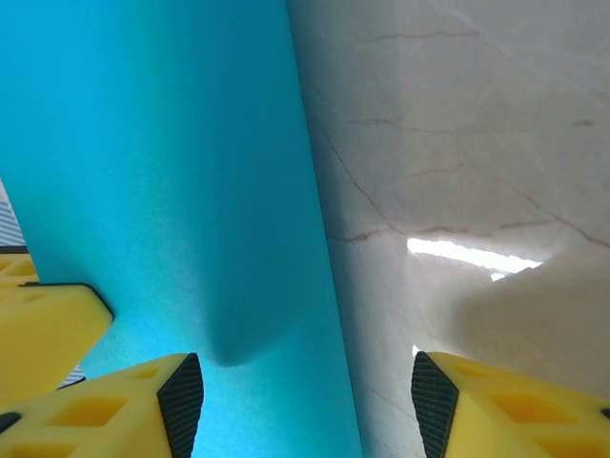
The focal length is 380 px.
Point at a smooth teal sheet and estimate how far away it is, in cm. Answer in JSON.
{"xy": [157, 174], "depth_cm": 8.2}
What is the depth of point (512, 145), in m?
0.068
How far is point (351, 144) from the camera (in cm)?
9.2
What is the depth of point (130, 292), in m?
0.102
